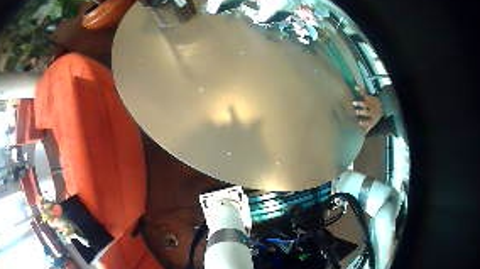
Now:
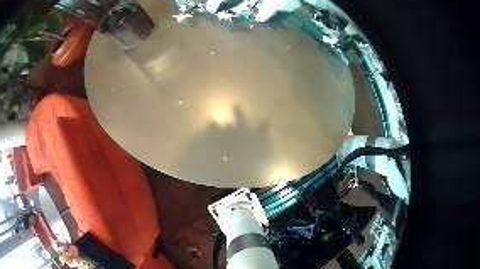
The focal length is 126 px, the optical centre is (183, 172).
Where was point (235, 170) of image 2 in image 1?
[235, 167]
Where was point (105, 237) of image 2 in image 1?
[91, 204]
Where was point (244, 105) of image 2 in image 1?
[256, 109]
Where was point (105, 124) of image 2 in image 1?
[123, 92]
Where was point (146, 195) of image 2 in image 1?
[140, 173]
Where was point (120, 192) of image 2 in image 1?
[117, 163]
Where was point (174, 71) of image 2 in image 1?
[203, 60]
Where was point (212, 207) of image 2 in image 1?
[203, 197]
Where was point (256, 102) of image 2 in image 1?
[270, 110]
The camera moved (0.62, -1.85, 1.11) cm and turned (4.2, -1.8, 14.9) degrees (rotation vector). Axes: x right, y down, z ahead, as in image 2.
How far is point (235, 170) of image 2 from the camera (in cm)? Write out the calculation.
In image 1: (235, 167)
Lens distortion: small
Without the rotation = (235, 167) rotated by (-4.2, 1.8, -14.9) degrees = (238, 162)
Parallax in y = 162 − 170 = -8 px, too small to triangulate
Estimated depth ≈ 25.3 cm
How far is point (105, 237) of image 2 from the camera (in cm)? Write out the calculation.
In image 1: (91, 204)
Lens distortion: too large to triangulate
Estimated depth ≈ 60.4 cm
